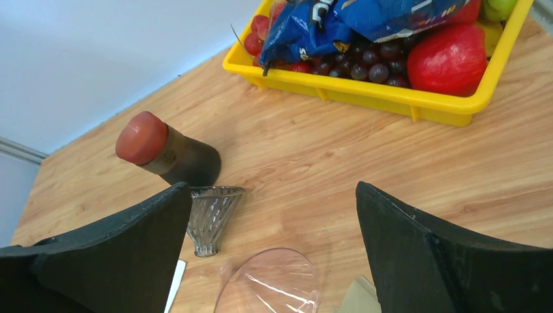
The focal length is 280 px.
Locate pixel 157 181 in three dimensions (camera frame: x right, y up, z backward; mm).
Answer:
(-215, -49, -516)

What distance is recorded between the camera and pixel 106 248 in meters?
0.076

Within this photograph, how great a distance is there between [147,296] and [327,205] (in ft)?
0.855

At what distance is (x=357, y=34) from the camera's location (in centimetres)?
31.7

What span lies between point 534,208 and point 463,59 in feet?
0.479

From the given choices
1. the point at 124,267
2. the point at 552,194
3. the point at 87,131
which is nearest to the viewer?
the point at 124,267

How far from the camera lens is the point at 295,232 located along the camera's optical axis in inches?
13.39

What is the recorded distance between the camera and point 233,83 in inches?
20.94

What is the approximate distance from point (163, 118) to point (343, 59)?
0.416m

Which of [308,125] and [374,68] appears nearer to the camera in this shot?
[374,68]

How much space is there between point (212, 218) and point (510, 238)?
30.2 centimetres

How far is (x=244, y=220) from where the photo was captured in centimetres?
38.4

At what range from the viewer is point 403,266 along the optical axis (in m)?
0.093

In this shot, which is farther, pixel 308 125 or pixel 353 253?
pixel 308 125

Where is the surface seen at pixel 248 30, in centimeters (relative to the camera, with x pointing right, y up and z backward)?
(-4.3, 21.1, -47.5)

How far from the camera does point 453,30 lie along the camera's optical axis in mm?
270

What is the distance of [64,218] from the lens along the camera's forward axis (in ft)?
2.040
